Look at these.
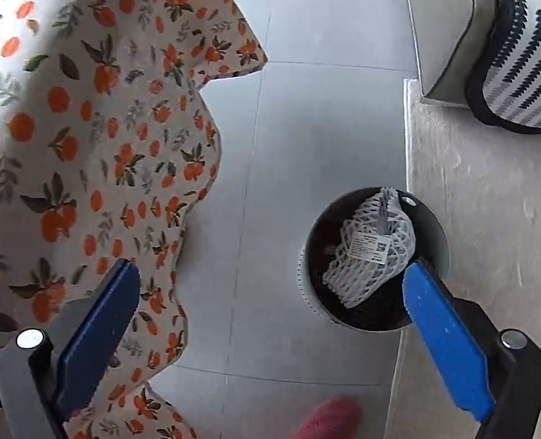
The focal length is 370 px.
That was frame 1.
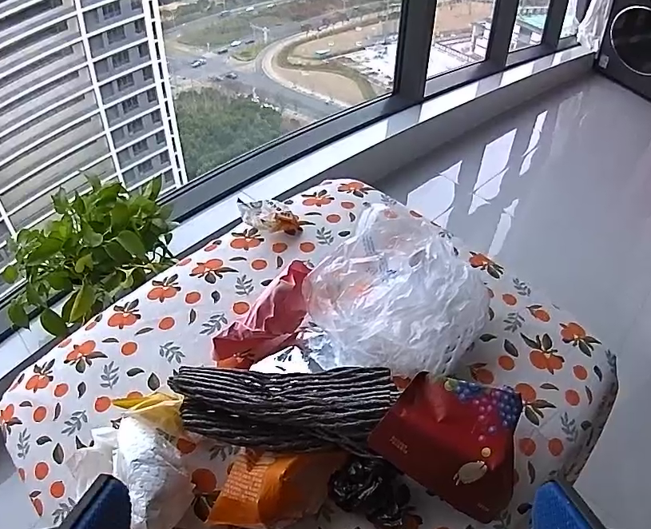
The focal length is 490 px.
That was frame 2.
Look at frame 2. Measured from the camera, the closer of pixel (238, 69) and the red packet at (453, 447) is the red packet at (453, 447).
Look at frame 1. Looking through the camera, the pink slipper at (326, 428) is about 655 mm away.
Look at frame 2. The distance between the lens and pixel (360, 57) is 1755 mm.
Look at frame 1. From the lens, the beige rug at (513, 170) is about 792 mm away.
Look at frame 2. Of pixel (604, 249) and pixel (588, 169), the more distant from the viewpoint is pixel (588, 169).
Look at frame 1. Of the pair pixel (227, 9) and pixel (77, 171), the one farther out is pixel (227, 9).
